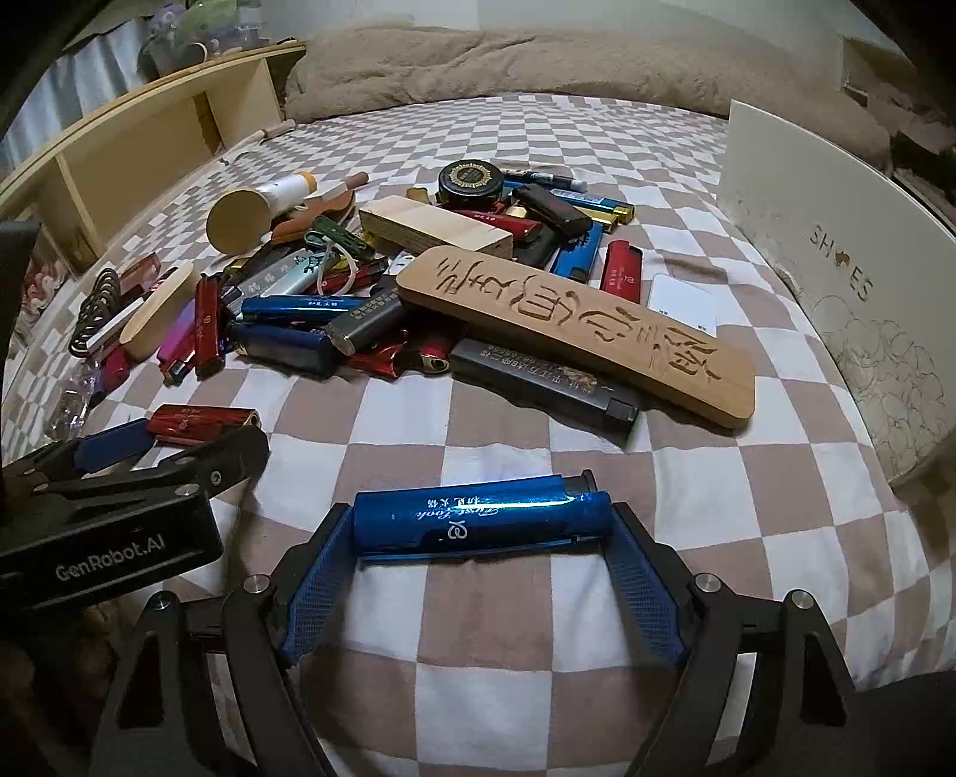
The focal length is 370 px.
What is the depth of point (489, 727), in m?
0.074
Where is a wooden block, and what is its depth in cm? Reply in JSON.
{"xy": [572, 322], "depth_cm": 14.3}
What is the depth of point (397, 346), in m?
0.159
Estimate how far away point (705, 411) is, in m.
0.122
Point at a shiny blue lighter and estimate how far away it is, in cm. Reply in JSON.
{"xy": [549, 511], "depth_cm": 10.2}
